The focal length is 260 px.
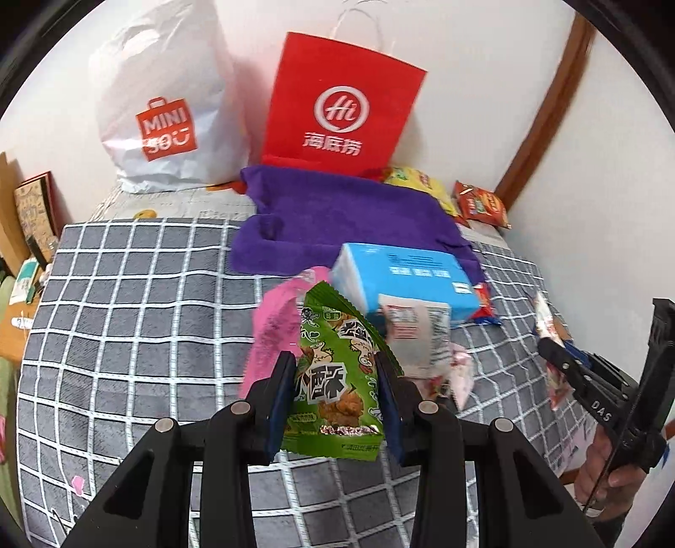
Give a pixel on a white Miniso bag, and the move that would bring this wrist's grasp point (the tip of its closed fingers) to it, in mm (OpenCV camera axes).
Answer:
(165, 105), offset (-227, -289, 96)

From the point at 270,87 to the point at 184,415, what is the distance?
51.4 centimetres

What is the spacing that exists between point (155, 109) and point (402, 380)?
0.416m

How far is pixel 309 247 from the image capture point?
0.912 ft

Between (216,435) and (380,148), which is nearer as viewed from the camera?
(216,435)

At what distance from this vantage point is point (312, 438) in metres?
0.084

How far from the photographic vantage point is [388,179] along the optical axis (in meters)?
0.476

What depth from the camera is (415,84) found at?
303 millimetres

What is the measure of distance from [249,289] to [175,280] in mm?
85

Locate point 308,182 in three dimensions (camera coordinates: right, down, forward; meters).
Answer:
(-0.040, -0.185, 0.410)

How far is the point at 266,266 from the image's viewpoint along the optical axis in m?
0.276

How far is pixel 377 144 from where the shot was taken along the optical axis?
0.396 metres

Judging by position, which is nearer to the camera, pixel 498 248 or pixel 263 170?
pixel 263 170

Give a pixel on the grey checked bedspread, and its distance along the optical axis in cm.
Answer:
(126, 320), 19.8 cm

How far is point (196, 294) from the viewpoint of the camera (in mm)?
239

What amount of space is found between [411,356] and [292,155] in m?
0.370

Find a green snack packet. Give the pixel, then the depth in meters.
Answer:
[337, 379], 0.094 meters

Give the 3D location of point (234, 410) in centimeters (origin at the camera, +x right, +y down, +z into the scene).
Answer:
(-3.1, 3.7, 7.2)

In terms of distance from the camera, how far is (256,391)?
0.276ft

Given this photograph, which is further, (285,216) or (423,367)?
(285,216)
